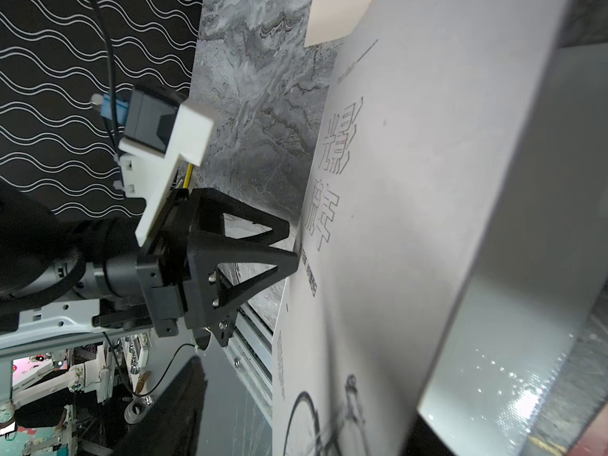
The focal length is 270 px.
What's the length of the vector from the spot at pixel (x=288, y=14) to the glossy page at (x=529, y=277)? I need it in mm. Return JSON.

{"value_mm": 339}

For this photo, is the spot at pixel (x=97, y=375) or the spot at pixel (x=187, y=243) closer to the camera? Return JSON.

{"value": "spot at pixel (x=187, y=243)"}

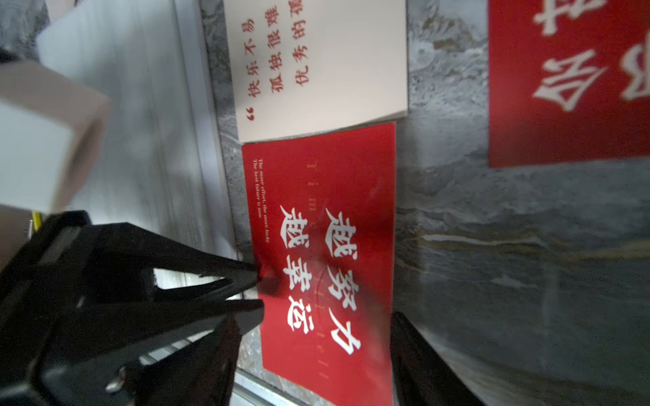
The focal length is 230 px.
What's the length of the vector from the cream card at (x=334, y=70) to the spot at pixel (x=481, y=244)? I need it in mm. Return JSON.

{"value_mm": 92}

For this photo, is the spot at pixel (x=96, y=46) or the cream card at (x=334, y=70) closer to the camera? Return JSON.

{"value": "cream card at (x=334, y=70)"}

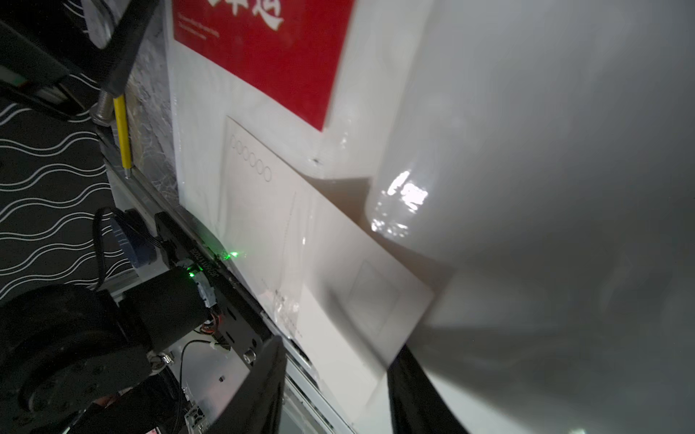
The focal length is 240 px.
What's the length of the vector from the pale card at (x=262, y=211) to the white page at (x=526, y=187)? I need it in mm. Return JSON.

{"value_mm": 120}

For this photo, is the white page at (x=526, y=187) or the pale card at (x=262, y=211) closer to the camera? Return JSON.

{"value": "white page"}

